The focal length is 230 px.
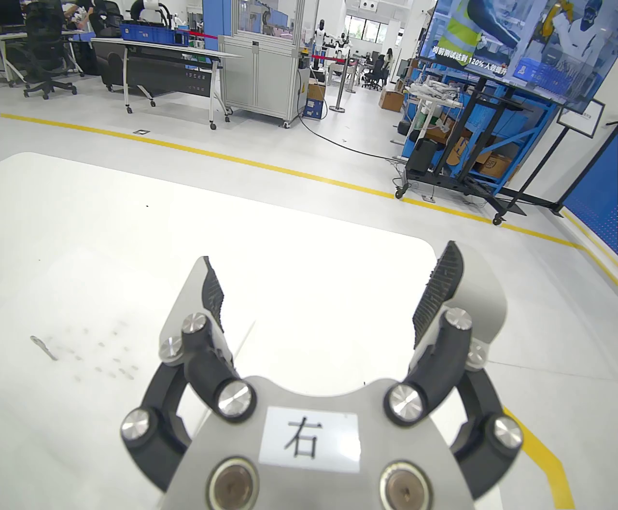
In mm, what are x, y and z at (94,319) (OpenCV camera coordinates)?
(-277, 99, 265)

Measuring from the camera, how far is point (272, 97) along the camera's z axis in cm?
297.6

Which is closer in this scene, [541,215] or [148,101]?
[541,215]

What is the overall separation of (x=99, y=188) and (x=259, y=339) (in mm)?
460

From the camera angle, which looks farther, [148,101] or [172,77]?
[148,101]

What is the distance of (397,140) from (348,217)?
2.462 meters

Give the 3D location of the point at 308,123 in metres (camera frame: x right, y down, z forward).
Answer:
(-0.088, -1.740, 3.413)

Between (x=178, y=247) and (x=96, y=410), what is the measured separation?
233mm

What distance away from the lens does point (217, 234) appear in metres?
0.412

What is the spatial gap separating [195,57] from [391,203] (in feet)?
8.664

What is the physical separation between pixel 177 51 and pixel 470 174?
11.214 feet

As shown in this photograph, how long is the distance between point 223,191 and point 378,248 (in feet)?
5.361

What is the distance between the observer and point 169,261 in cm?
35.1

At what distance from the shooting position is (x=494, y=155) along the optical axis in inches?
97.21

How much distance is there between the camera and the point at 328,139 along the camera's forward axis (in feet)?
10.102

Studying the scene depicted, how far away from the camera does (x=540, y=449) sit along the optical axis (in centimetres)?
82.9

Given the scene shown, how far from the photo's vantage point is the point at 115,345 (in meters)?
0.251

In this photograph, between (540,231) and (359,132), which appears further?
(359,132)

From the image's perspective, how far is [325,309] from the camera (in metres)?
0.342

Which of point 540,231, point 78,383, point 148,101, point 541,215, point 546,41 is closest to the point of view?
point 78,383

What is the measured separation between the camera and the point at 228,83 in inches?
115.81

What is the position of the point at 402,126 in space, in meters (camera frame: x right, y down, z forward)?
(1.544, -1.986, 4.013)

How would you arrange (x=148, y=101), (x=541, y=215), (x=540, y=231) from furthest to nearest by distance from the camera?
(x=148, y=101) > (x=541, y=215) > (x=540, y=231)
